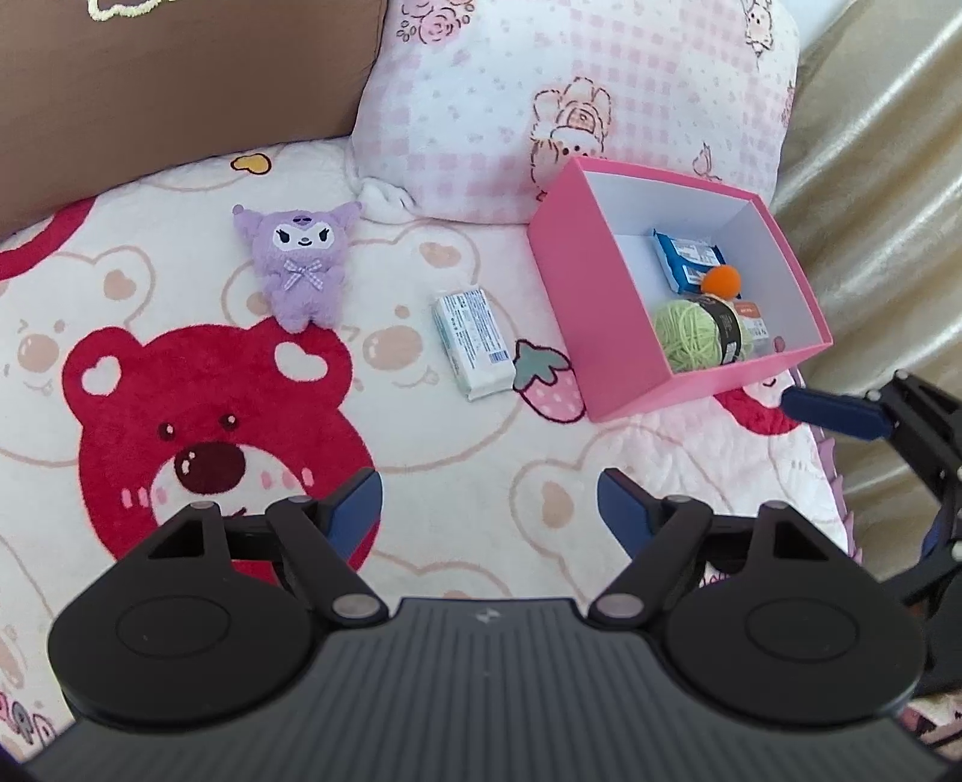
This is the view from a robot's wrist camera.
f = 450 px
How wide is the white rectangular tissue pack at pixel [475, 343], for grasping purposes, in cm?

Approximately 4.7 cm.

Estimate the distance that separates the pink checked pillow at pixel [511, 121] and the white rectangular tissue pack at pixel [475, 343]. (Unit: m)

It's about 0.206 m.

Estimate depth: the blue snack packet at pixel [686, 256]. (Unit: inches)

It's about 18.7 in away.

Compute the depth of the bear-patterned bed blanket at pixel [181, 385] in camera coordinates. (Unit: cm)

The camera is 27.5 cm from the bear-patterned bed blanket at pixel [181, 385].

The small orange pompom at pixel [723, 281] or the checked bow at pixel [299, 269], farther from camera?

The small orange pompom, it's more distant.

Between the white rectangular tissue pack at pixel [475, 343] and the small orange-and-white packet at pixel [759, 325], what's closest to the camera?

the white rectangular tissue pack

